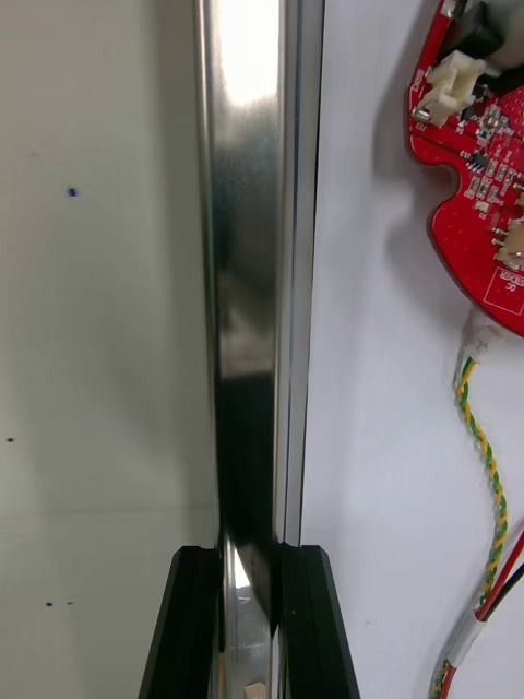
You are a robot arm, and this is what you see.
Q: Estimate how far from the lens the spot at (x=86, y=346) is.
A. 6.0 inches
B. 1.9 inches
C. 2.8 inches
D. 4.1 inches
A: D.
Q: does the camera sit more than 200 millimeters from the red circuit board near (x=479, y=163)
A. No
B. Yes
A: A.
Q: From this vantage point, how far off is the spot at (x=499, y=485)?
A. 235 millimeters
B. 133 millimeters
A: B.
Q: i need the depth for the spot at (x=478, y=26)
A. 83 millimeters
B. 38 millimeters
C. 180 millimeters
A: A.
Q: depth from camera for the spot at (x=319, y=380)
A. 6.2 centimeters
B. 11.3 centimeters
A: B.
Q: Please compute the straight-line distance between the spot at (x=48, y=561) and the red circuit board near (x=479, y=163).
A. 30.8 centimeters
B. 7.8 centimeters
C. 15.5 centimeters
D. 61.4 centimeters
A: C.
